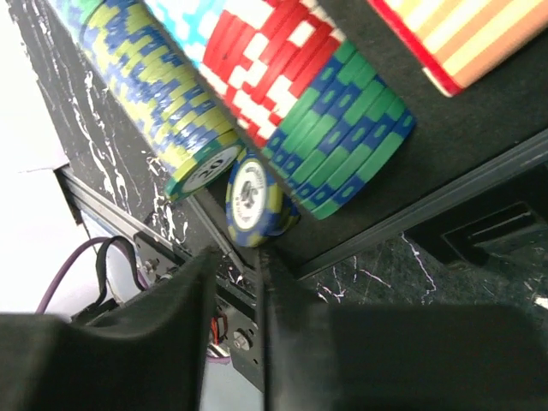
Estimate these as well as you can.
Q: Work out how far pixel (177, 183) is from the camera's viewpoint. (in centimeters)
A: I'd say 12.9 centimeters.
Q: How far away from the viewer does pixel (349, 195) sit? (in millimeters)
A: 85 millimeters.
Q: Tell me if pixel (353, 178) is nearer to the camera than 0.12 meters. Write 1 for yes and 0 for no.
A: 1
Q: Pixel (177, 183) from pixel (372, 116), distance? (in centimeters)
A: The distance is about 7.4 centimeters.
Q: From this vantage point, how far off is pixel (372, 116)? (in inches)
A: 3.2 inches.
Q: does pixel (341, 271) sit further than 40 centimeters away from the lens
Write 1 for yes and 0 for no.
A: 0
